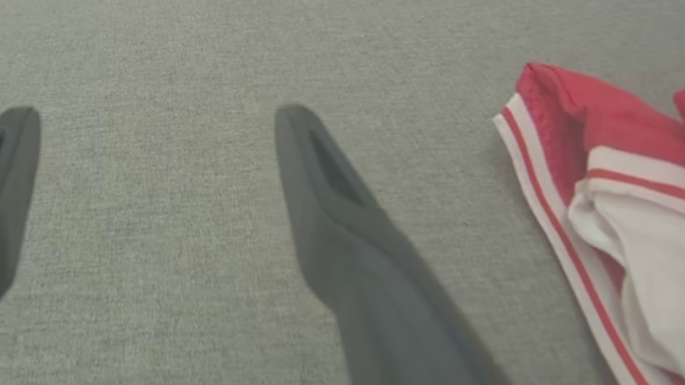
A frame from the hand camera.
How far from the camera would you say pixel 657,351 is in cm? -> 19.9cm
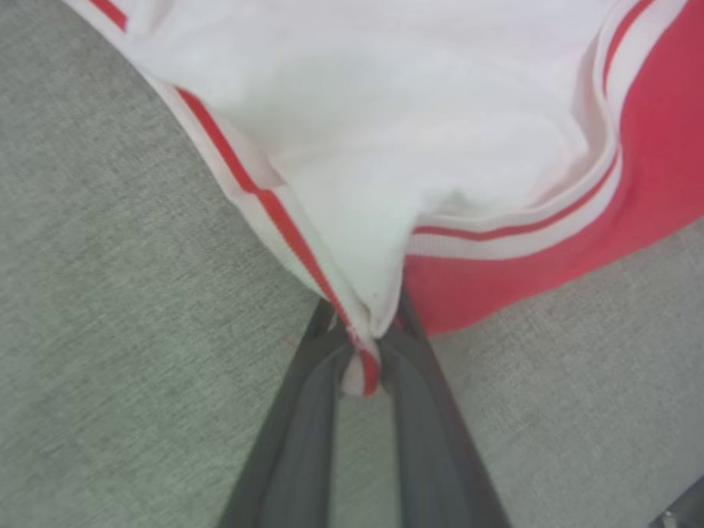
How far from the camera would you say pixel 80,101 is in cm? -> 10.9cm
